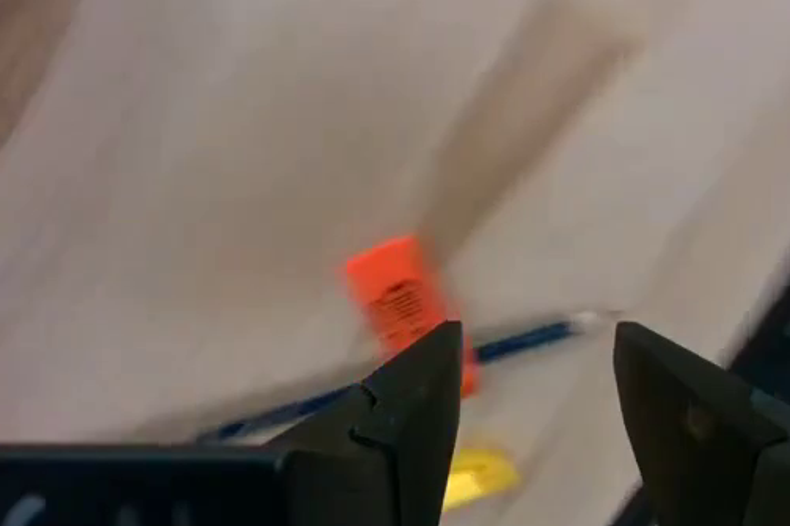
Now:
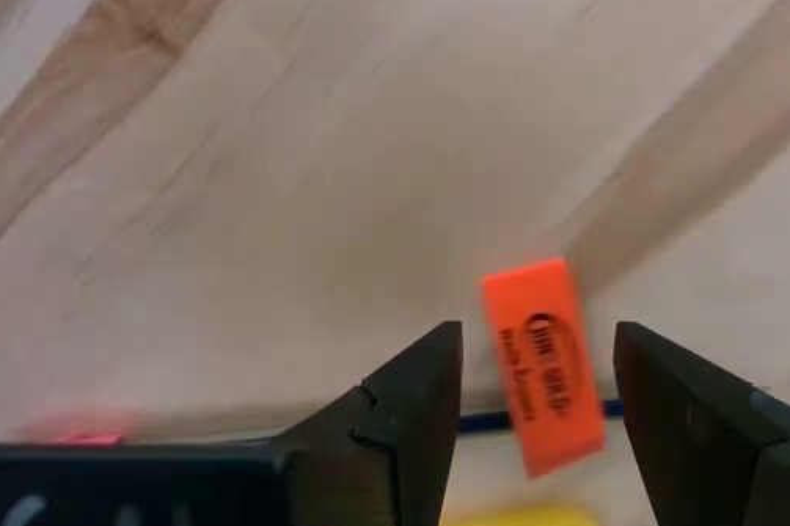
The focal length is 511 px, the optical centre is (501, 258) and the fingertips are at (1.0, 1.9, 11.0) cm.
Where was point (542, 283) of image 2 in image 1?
[399, 257]
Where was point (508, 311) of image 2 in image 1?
[371, 286]
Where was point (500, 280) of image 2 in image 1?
[361, 261]
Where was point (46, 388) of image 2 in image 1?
out of view
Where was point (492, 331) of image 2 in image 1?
[359, 306]
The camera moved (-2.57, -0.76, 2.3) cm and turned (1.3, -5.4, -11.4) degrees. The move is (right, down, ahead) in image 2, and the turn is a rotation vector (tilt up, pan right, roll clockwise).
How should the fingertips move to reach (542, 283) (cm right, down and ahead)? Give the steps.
Same point in image 1: (399, 257)
Lens distortion: small
With the camera's turn undone = (399, 257) rotated by (-1.3, 5.4, 11.4) degrees = (449, 253)
Shift in x = 449 - 542 = -93 px
Pixels from centre = 449 - 501 = -52 px
Depth = (focal length * move right - pixels from centre * move ahead) / shift = (511 * (-2.57) - (-52) * 2.3) / (-93) = (-1313.27 - (-119.6)) / (-93) = -1193.67 / (-93) = 12.8 cm
Right of the camera = (x - centre x) * depth / focal length = (542 - 501) * 12.8 / 511 = 1.0 cm
Down from the camera = (y - centre y) * depth / focal length = (283 - 258) * 12.8 / 511 = 0.6 cm
From the fingertips = (right, down, depth) - fingertips = (1.0, 0.6, 12.8) - (1.0, 1.9, 11.0) = (0.0, -1.3, 1.8) cm
Is that point where the fingertips would close? no
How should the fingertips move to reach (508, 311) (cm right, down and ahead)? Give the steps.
Same point in image 1: (371, 286)
Lens distortion: small
With the camera's turn undone = (371, 286) rotated by (-1.3, 5.4, 11.4) degrees = (417, 276)
Shift in x = 417 - 508 = -91 px
Pixels from centre = 417 - 501 = -84 px
Depth = (focal length * move right - pixels from centre * move ahead) / shift = (511 * (-2.57) - (-84) * 2.3) / (-91) = (-1313.27 - (-193.2)) / (-91) = -1120.07 / (-91) = 12.3 cm
Right of the camera = (x - centre x) * depth / focal length = (508 - 501) * 12.3 / 511 = 0.2 cm
Down from the camera = (y - centre y) * depth / focal length = (311 - 258) * 12.3 / 511 = 1.3 cm
From the fingertips = (right, down, depth) - fingertips = (0.2, 1.3, 12.3) - (1.0, 1.9, 11.0) = (-0.8, -0.6, 1.3) cm
Is that point where the fingertips would close? maybe
